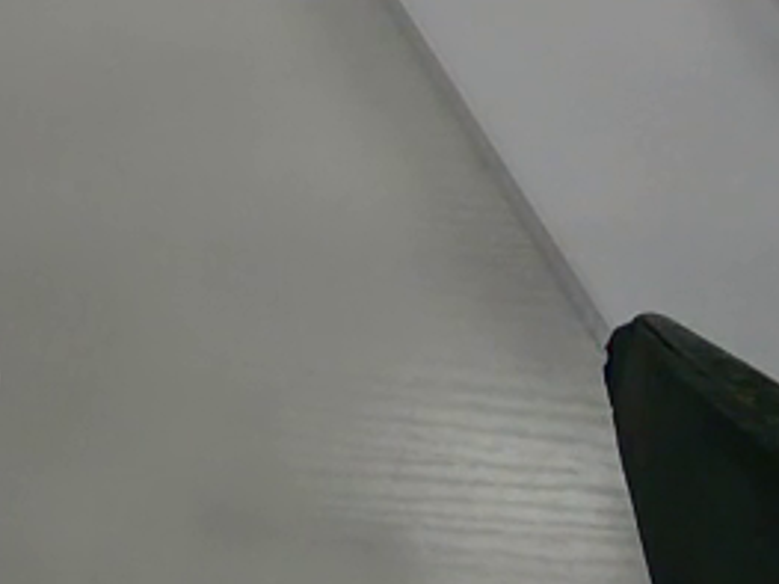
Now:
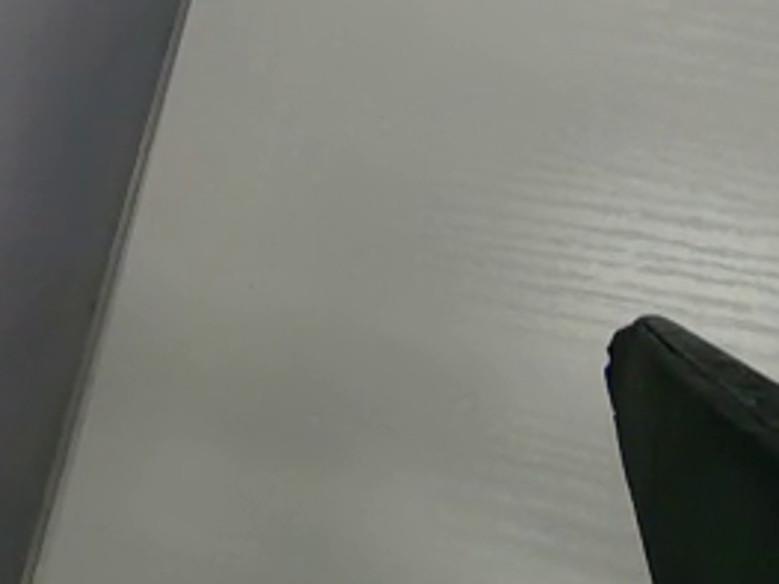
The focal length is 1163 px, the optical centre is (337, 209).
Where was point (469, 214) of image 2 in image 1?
[132, 482]
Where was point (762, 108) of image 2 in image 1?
[366, 366]
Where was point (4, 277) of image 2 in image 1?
out of view
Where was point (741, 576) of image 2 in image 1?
on the gripper
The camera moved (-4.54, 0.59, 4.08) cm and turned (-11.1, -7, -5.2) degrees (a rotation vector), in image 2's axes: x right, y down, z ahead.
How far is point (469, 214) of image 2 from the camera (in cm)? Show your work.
In image 1: (132, 482)
Lens distortion: small
Corrected for the turn = (132, 482) rotated by (11.1, 7, 5.2) degrees = (267, 237)
Shift in x = 267 - 469 = -202 px
Pixels from centre = 267 - 337 = -70 px
Depth = (focal length * move right - pixels from centre * move ahead) / shift = (1163 * (-4.54) - (-70) * 4.08) / (-202) = (-5280.02 - (-285.6)) / (-202) = -4994.42 / (-202) = 24.7 cm
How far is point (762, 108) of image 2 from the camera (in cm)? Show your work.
In image 1: (366, 366)
Lens distortion: small
Corrected for the turn = (366, 366) rotated by (11.1, 7, 5.2) degrees = (505, 149)
Shift in x = 505 - 762 = -257 px
Pixels from centre = 505 - 337 = 168 px
Depth = (focal length * move right - pixels from centre * move ahead) / shift = (1163 * (-4.54) - 168 * 4.08) / (-257) = (-5280.02 - 685.44) / (-257) = -5965.46 / (-257) = 23.2 cm
